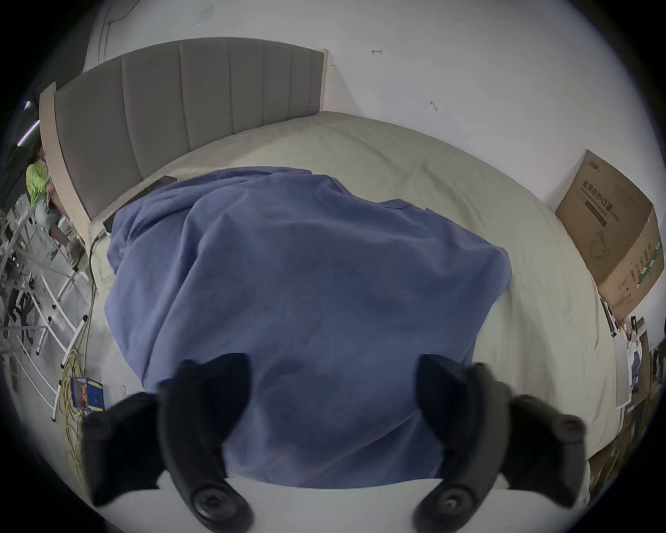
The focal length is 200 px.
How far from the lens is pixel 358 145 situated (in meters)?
0.43

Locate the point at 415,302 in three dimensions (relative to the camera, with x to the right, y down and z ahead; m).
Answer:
(0.069, 0.029, 0.157)

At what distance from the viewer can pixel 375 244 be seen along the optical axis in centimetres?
17.3

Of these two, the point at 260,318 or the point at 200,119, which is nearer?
the point at 260,318

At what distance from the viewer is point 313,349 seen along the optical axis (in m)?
0.12

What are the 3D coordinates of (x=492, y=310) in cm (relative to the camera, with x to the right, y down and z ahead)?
(17.6, 4.8, 17.0)

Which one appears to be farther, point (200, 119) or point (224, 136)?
point (224, 136)

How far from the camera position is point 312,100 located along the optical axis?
74.7 centimetres

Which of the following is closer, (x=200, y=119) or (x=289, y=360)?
(x=289, y=360)

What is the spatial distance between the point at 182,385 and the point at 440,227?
27.6 cm

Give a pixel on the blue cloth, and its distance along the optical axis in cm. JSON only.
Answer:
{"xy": [307, 269], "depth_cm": 15.5}

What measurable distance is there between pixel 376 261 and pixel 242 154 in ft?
1.26

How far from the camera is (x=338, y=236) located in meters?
0.17

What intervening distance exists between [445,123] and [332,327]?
110.4 cm

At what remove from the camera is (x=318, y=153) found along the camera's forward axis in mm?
368

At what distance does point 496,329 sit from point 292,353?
0.666ft

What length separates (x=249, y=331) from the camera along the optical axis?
120 millimetres

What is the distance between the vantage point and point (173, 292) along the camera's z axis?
127 millimetres
